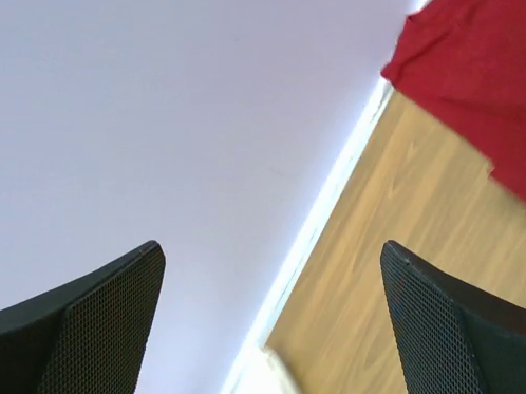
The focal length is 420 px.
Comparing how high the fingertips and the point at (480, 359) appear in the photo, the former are higher.
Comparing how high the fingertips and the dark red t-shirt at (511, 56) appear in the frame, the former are lower.
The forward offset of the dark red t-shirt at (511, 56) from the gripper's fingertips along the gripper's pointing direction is 224 millimetres.
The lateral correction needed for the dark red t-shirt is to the right.
